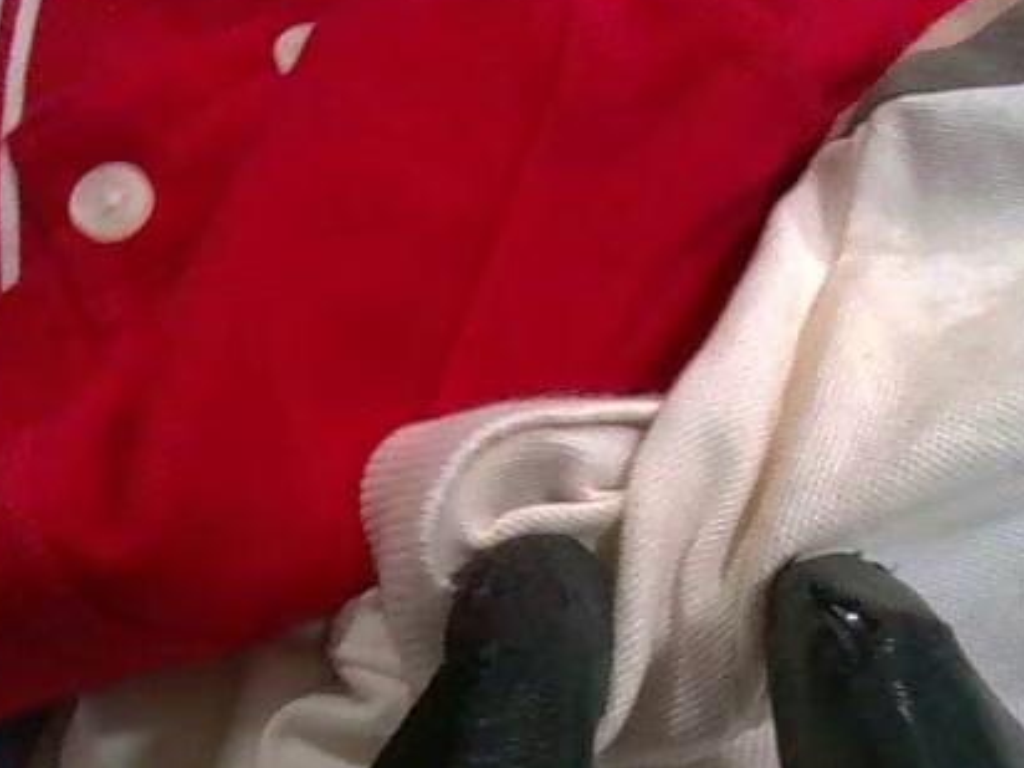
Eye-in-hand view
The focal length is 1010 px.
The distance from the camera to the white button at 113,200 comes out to 133 millimeters.
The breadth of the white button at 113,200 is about 12 millimeters.
